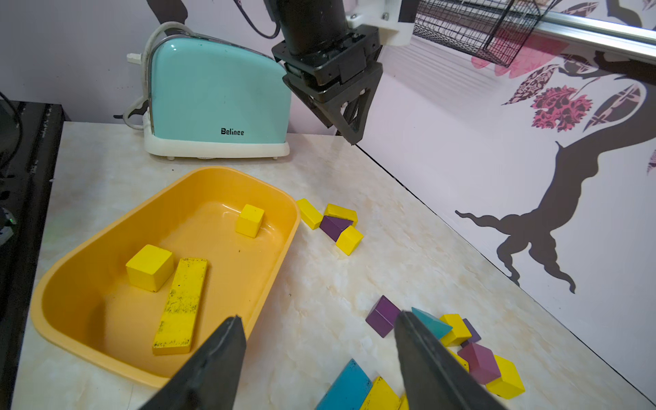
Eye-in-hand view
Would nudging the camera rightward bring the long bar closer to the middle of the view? no
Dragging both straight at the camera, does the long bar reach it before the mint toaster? yes
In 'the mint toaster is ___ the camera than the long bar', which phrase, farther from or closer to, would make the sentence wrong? closer to
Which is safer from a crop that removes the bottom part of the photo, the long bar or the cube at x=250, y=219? the cube
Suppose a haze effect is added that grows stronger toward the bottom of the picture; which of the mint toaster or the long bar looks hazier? the long bar
